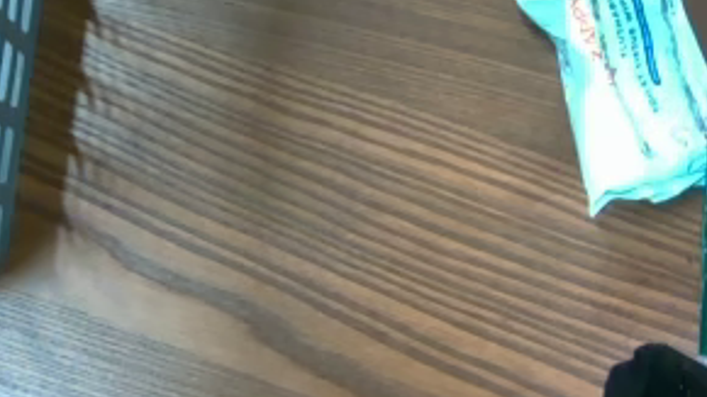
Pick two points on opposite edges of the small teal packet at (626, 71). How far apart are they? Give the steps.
Real size ≈ 6.5 cm
Edges: (565, 94), (698, 45)
Size in the image = √((698 − 565)² + (94 − 45)²) = 142 px
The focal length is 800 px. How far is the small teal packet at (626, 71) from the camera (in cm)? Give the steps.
Distance = focal length × real size ÷ size in the image = 800 × 6.5 ÷ 142 = 36.6 cm
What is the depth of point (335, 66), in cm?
41.1
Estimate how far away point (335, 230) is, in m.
0.40
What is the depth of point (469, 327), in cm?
38.5
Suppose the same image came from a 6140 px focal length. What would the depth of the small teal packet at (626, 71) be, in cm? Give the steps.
Distance = focal length × real size ÷ size in the image = 6140 × 6.5 ÷ 142 = 281.1 cm
